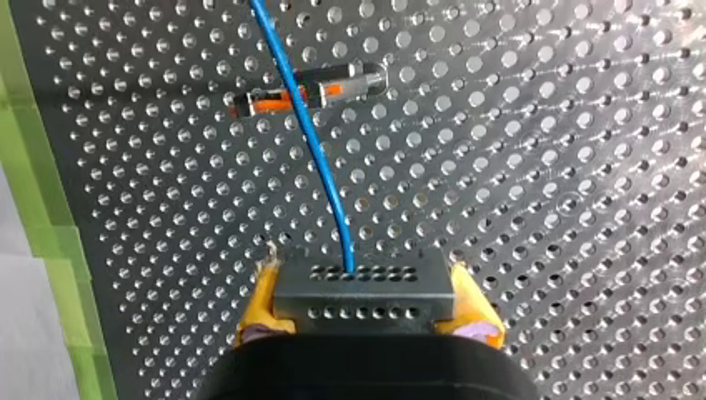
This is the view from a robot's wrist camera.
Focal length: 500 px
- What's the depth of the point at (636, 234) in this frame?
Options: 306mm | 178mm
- 306mm
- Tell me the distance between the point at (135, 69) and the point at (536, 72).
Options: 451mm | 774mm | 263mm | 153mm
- 263mm
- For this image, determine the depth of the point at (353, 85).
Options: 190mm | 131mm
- 190mm
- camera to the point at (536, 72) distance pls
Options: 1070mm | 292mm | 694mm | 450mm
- 292mm
